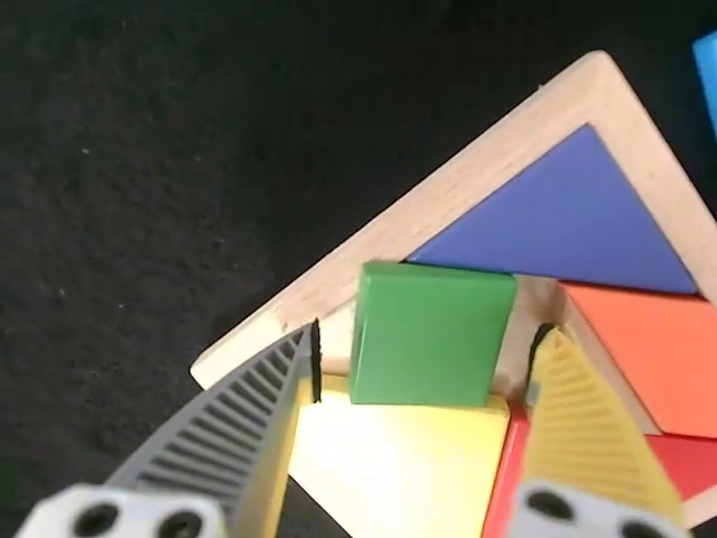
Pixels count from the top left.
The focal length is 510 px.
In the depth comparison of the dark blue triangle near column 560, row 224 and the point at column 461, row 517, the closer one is the dark blue triangle near column 560, row 224.
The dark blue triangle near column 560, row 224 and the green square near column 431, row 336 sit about 39 mm from each other.
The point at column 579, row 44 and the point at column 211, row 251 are 94 mm apart.
